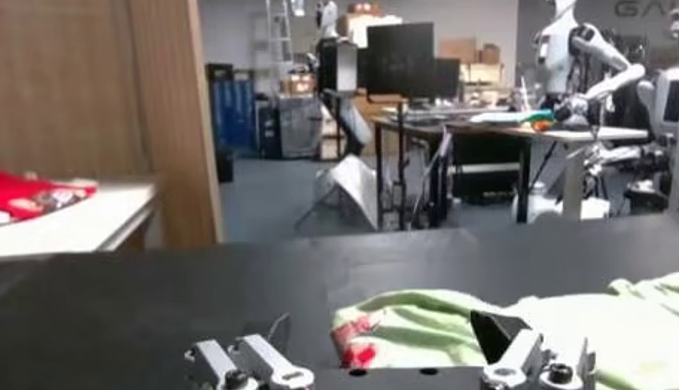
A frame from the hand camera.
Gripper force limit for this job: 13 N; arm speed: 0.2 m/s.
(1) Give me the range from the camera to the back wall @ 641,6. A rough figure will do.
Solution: 712 centimetres
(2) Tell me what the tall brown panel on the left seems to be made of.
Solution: It seems to be made of wood or a wood-look material.
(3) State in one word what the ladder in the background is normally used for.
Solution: Climbing
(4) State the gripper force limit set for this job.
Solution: The gripper force limit is 13 N.
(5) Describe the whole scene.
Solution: A dark tabletop in the foreground holds a crumpled light green cloth with a red print, with parts of a gripper at the bottom edge. Behind it is a cluttered workshop or lab with desks, monitors, a ladder, boxes and white humanoid robots. A red cloth lies on a white surface at the left.
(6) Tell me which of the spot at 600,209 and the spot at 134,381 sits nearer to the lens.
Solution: the spot at 134,381
